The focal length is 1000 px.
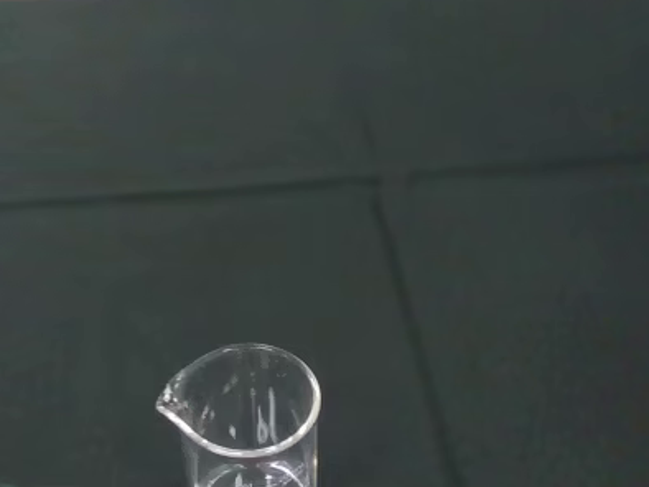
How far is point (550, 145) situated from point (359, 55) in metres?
0.195

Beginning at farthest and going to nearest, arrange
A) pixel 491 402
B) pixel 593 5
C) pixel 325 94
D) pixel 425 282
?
pixel 593 5, pixel 325 94, pixel 425 282, pixel 491 402

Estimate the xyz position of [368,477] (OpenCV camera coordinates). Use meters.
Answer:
(0.024, 0.127, 0.538)

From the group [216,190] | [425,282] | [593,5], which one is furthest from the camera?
[593,5]

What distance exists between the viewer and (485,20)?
923 millimetres

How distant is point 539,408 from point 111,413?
0.806ft

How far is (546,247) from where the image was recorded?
0.687 metres

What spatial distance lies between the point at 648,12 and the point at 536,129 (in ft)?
0.730

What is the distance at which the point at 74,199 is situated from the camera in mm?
723

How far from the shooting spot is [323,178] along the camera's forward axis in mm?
745

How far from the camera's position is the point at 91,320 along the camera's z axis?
2.067ft

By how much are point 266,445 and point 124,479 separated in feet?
0.285

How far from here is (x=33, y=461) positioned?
54.6cm

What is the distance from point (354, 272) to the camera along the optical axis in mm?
666

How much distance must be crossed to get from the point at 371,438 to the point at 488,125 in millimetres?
328

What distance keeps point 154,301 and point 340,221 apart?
5.77 inches

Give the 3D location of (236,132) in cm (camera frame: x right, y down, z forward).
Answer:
(-6.9, -8.7, 78.9)

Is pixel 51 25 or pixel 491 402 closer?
pixel 491 402

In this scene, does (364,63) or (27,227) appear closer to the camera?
(27,227)

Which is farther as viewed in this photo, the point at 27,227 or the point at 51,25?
the point at 51,25

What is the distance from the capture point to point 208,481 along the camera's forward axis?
1.534 feet

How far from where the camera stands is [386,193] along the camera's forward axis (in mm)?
731

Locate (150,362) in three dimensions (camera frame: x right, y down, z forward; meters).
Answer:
(-0.105, 0.072, 0.602)
